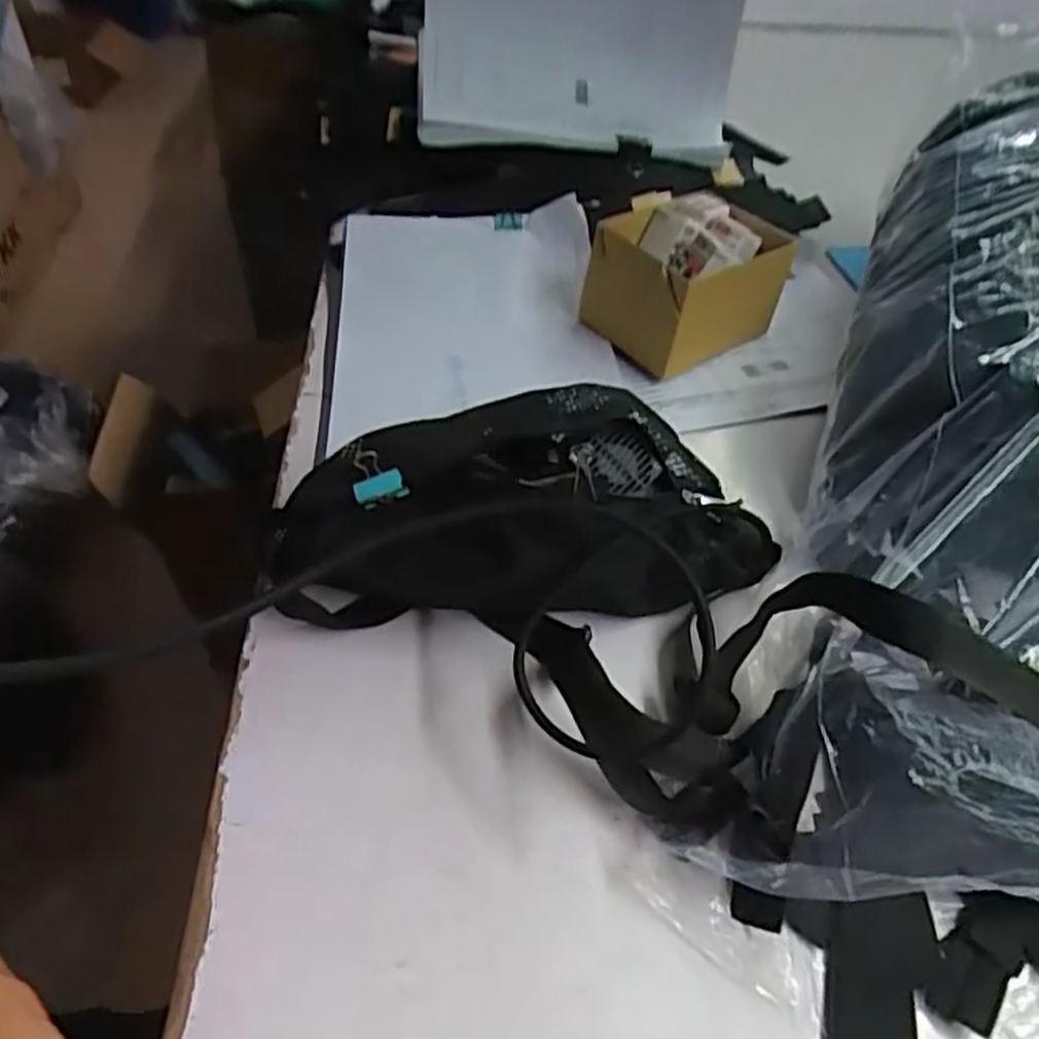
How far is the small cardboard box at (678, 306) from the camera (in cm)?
65.3
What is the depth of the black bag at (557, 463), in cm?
47.2
